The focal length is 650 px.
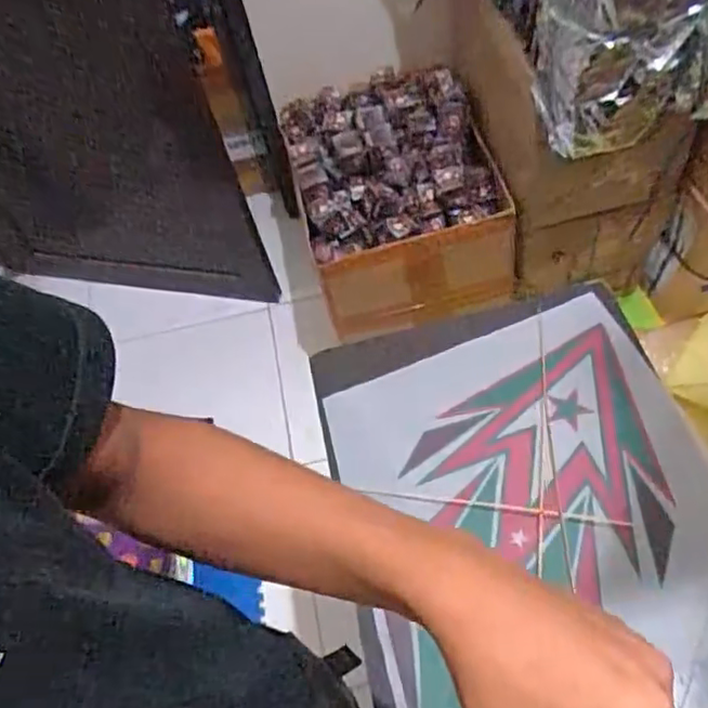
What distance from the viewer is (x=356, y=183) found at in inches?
57.70

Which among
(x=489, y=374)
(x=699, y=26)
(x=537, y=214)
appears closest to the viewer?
(x=489, y=374)

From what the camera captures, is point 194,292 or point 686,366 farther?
point 194,292

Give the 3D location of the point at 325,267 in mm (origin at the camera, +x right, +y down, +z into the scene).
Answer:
(-58, -182, 1403)

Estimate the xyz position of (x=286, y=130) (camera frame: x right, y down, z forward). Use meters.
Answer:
(-0.154, -0.519, 1.552)

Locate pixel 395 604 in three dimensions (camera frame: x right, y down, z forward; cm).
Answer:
(2.0, 11.9, 30.8)

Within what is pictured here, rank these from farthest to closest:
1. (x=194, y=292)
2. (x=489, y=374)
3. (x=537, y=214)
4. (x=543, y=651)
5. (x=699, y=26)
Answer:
(x=194, y=292) > (x=537, y=214) > (x=699, y=26) > (x=489, y=374) > (x=543, y=651)

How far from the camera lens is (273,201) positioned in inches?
83.49

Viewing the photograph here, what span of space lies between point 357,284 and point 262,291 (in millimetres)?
586

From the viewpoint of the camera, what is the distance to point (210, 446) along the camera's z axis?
379mm

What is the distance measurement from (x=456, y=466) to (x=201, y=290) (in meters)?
1.381

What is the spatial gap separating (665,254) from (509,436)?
40.46 inches

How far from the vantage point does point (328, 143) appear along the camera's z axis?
4.920ft

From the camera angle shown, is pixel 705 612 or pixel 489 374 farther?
pixel 489 374

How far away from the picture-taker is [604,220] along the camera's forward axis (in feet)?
4.607

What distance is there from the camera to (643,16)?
0.886m

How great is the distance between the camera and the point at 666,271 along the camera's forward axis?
1556 millimetres

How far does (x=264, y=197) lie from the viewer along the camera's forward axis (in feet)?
6.938

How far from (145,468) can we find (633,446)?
538 mm

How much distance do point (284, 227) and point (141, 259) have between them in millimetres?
472

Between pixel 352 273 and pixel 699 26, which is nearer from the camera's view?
pixel 699 26

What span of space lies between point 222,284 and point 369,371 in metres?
1.218

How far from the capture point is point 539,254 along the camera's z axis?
4.820 feet
